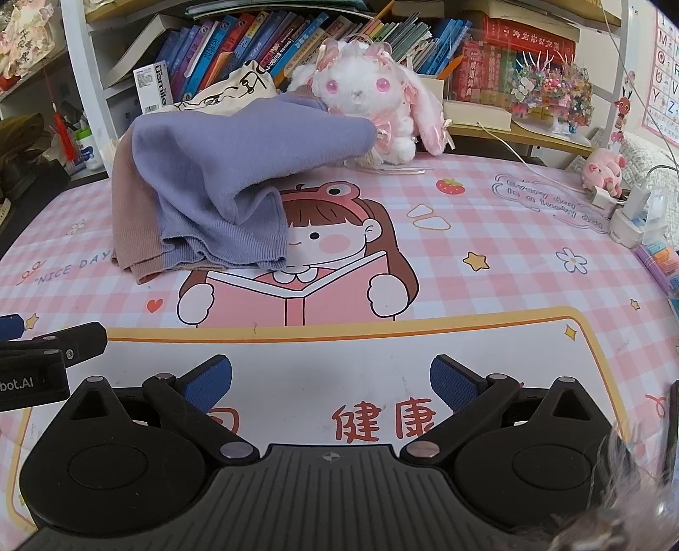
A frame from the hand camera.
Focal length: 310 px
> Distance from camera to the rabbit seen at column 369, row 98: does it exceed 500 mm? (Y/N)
N
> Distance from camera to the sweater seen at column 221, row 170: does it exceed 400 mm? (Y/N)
N
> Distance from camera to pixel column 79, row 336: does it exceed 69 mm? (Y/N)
Y
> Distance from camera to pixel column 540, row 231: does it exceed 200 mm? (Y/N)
Y
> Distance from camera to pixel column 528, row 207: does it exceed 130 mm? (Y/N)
Y
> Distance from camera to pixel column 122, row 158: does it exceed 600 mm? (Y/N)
N
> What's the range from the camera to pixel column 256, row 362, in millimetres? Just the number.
212
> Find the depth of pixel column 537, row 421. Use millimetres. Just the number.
57
